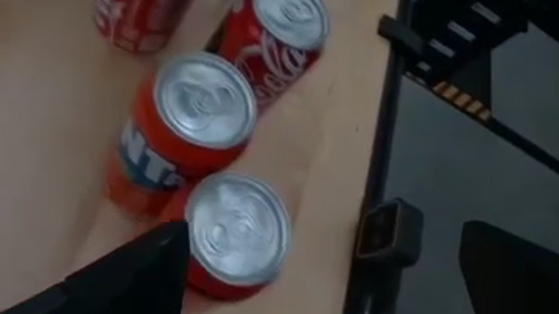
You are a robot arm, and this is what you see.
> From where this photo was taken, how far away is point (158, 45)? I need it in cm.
37.3cm
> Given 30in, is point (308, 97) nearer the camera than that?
yes
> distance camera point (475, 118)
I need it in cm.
194.8cm
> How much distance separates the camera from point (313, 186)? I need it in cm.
41.6cm
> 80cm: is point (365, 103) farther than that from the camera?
no
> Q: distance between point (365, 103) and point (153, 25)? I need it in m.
0.220m
